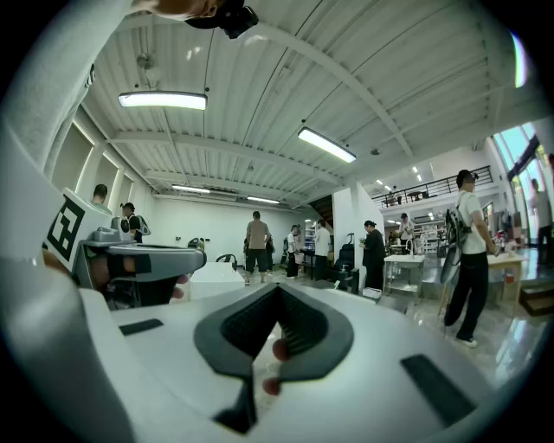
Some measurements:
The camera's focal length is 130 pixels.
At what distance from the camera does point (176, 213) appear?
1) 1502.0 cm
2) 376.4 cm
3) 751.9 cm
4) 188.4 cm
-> 2
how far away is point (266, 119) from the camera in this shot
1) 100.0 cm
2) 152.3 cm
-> 2
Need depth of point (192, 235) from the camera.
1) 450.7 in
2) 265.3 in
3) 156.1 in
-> 3
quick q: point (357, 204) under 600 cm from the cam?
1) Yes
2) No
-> 1
